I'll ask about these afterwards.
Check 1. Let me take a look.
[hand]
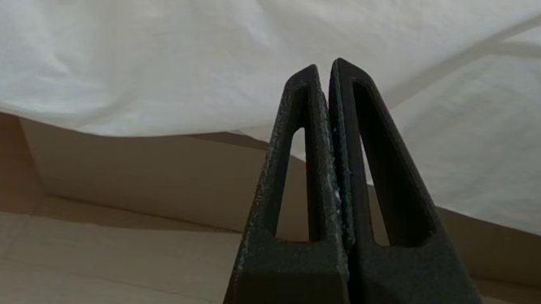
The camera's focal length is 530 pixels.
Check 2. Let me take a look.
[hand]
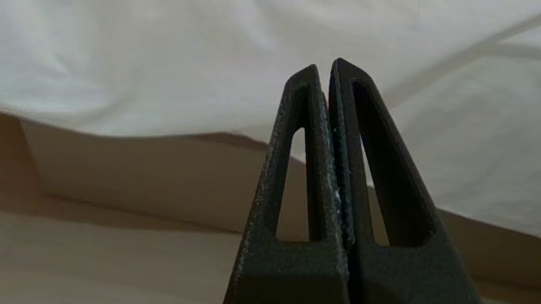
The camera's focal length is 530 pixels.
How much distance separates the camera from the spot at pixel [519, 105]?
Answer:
18.6 inches
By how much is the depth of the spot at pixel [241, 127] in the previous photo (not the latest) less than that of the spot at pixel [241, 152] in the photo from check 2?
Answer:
9.9 inches
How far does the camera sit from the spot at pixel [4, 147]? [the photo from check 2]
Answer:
40.6 inches
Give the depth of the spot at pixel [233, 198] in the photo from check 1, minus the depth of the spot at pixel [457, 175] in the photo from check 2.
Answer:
12.6 inches
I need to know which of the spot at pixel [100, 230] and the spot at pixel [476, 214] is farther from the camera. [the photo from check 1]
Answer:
the spot at pixel [100, 230]
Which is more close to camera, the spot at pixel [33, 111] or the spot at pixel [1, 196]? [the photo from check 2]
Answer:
the spot at pixel [33, 111]
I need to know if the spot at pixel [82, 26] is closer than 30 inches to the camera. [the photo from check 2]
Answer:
yes
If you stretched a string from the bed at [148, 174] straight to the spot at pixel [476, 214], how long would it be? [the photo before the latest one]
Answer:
19.8 inches
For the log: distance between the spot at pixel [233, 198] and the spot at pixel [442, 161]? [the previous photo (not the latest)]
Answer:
16.0 inches
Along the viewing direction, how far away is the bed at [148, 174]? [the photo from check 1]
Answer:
33.8 inches
